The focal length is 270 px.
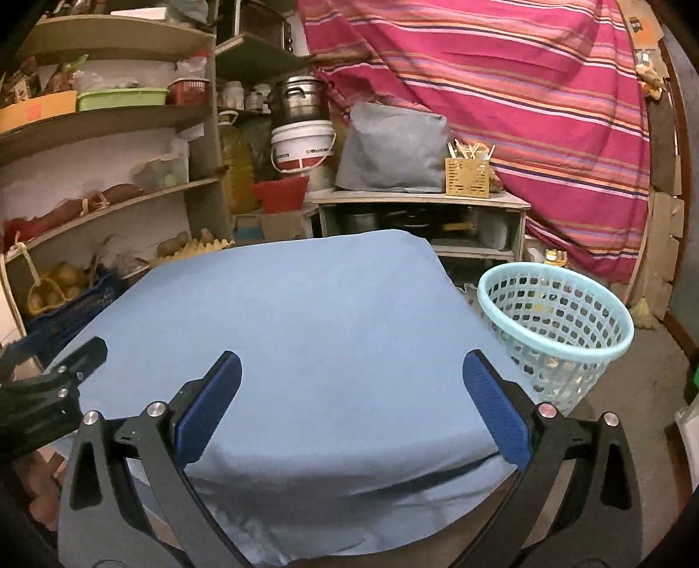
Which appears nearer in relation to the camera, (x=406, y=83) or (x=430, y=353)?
(x=430, y=353)

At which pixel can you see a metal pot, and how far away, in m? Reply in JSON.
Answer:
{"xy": [299, 98], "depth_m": 0.977}

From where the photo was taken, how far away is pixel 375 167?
0.984m

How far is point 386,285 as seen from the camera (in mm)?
417

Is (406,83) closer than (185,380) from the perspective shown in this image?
No

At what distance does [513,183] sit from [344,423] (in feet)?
3.985

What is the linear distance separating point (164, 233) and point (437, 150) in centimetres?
113.3

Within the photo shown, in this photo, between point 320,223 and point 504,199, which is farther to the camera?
point 320,223

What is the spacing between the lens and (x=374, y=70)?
1.006 m

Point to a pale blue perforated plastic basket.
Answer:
(559,337)

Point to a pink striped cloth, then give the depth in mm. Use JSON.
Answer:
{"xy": [503, 88], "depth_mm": 834}

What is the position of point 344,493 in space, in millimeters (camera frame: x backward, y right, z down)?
(-186, -4, 192)

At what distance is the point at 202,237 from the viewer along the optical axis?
0.970 metres

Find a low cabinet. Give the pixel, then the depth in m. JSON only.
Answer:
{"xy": [420, 219], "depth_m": 0.991}

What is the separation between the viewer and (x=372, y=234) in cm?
67.0

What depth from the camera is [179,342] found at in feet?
1.039

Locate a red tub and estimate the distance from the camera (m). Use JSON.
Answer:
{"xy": [280, 195], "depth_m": 0.968}

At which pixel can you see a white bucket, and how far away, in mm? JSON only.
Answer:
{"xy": [304, 149], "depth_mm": 1075}

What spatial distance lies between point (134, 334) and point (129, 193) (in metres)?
0.551

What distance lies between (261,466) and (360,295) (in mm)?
274

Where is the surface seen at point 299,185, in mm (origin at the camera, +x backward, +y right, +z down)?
(-988, -191, -360)

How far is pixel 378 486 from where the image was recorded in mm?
185

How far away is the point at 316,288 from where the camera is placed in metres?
0.431
